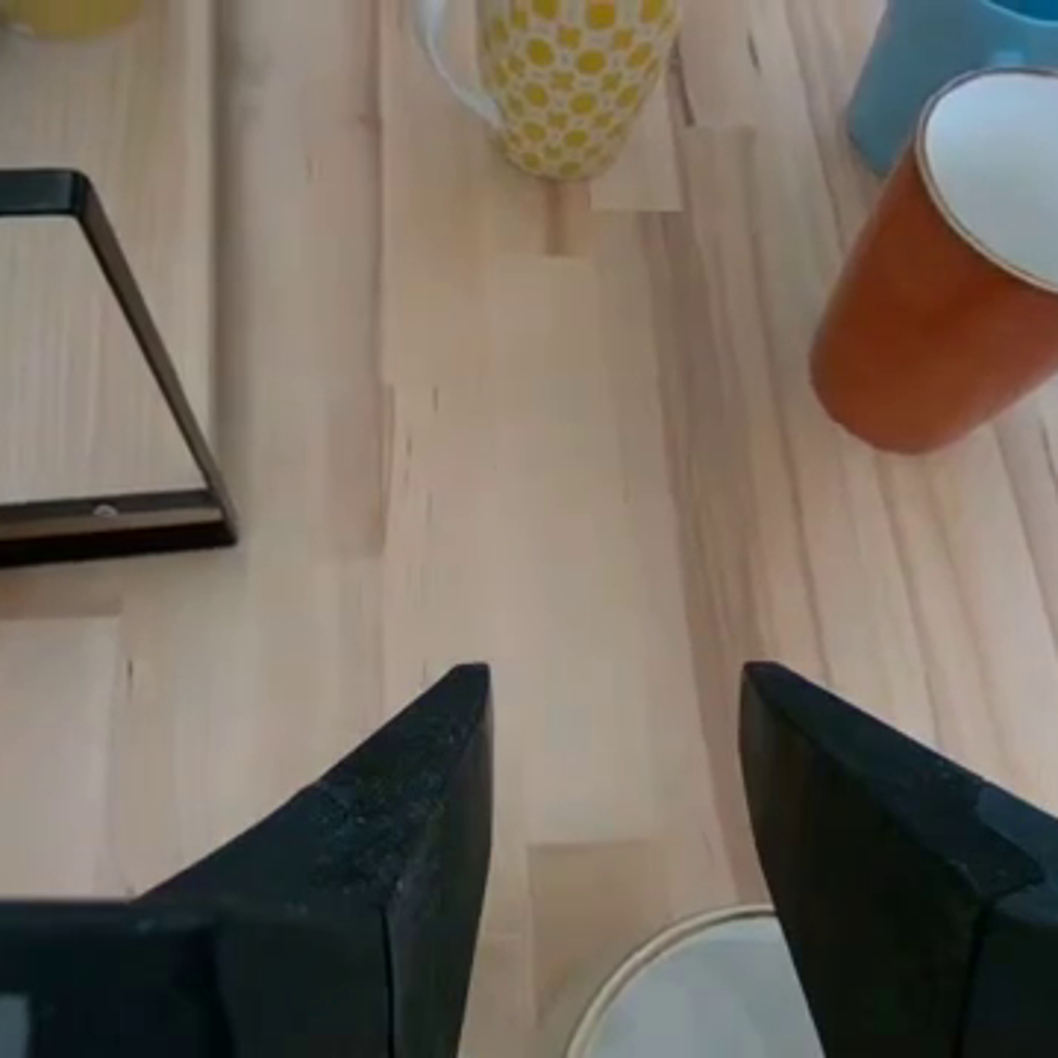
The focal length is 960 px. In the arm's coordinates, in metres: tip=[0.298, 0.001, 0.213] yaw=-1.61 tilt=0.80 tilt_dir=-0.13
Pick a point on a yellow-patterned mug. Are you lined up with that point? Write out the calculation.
Yellow-patterned mug: pixel (574, 74)
Where the gripper would land if it went straight down: (512, 877)
Offset right in the image ≈ 0.013 m
Offset up in the image ≈ 0.278 m
Image right, in the arm's axes = (cos(yaw), sin(yaw)) = (cos(-1.61), sin(-1.61)) = (-0.039, -0.999)
Image up, in the arm's axes = (-sin(yaw), cos(yaw)) = (0.999, -0.039)
Move = offset right · image right + offset up · image up = 0.013 · (-0.039, -0.999) + 0.278 · (0.999, -0.039) = (0.277, -0.024) m
Target = tip + move = (0.298, 0.001) + (0.277, -0.024) = (0.575, -0.023) m
Distance to move = √(0.277² + (-0.024)²) = 0.278 m
Lined up (within 0.02 m)? 0.278 ≥ 0.02, so no
